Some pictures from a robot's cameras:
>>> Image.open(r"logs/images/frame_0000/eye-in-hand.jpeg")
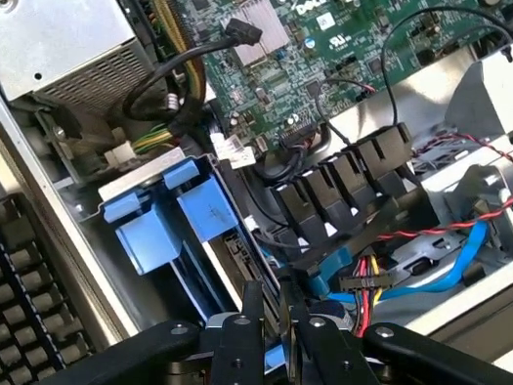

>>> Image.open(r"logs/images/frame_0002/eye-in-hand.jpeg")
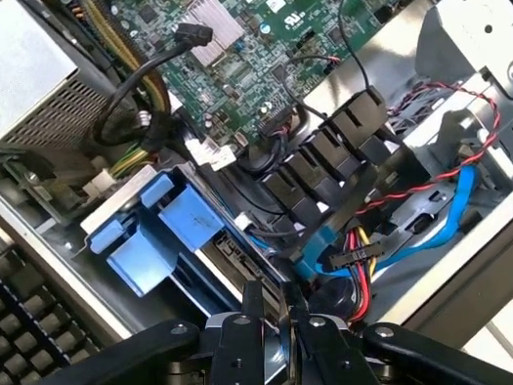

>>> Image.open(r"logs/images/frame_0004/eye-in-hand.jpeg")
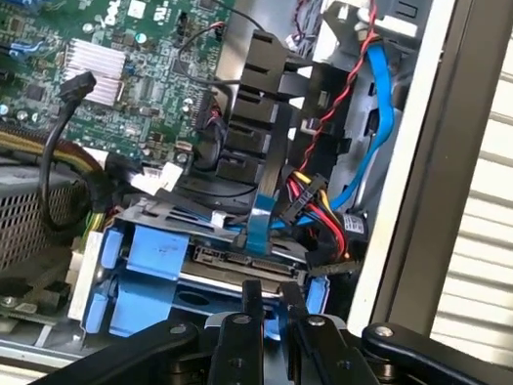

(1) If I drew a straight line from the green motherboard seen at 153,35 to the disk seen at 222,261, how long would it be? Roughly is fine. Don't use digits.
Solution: Twenty-one centimetres.
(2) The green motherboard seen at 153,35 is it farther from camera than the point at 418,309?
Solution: Yes.
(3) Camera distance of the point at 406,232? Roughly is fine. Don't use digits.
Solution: Nineteen centimetres.
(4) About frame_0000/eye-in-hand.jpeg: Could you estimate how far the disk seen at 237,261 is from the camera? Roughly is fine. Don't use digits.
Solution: Twenty centimetres.
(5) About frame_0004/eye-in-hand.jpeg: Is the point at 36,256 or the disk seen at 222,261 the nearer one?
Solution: The disk seen at 222,261.
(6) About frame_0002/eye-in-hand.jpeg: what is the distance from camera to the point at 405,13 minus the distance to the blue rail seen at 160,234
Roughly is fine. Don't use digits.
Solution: Fourteen centimetres.
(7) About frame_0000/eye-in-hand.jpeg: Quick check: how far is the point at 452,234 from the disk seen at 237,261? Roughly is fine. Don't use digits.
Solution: Sixteen centimetres.
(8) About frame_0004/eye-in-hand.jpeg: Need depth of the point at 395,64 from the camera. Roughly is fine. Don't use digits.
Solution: Twenty-one centimetres.
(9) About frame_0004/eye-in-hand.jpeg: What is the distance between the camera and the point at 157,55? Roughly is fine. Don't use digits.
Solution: Thirty-one centimetres.
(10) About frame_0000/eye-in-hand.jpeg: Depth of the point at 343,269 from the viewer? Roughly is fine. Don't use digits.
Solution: Seventeen centimetres.
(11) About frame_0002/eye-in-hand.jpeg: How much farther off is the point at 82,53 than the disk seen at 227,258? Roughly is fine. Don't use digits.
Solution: Six centimetres.
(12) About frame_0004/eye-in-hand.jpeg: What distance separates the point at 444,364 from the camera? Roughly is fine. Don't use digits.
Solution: Nine centimetres.
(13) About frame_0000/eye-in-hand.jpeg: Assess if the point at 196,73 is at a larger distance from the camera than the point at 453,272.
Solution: Yes.
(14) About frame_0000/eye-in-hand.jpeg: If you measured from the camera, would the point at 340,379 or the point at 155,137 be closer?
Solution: The point at 340,379.
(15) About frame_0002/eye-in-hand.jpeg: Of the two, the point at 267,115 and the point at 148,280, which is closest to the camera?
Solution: The point at 148,280.
